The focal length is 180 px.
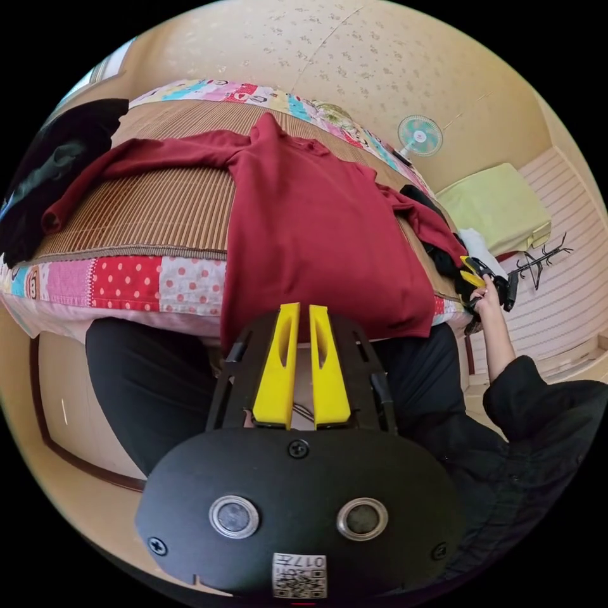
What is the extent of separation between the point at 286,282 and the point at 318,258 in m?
0.059

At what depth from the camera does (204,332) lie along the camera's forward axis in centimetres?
22.0

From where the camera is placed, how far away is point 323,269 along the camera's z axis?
0.240 meters

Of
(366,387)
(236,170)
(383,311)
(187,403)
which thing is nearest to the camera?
(366,387)

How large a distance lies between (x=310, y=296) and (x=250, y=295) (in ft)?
0.260

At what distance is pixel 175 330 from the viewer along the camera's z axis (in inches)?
7.79

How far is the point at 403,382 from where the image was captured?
0.375 m

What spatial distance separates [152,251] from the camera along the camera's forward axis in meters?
0.149

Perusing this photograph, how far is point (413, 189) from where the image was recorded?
1.560 ft

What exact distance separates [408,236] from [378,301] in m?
0.315

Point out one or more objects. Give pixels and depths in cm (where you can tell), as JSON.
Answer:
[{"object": "quilt", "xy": [126, 278]}, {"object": "yellow-green cushion", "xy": [494, 209]}, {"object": "coat rack", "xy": [538, 259]}, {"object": "red long sleeve", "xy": [316, 221], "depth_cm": 26.2}, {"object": "fan", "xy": [420, 135]}, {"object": "bamboo mat", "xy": [158, 209]}]

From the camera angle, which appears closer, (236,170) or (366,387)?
(366,387)

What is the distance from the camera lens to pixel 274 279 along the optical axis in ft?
0.692

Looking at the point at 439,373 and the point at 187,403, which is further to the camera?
the point at 439,373

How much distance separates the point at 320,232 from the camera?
0.258 m

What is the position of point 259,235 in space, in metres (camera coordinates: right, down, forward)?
(-0.057, -0.091, 0.200)

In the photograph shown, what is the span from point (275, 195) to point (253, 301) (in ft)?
0.538

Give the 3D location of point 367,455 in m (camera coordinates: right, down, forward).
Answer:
(0.019, 0.046, 0.044)
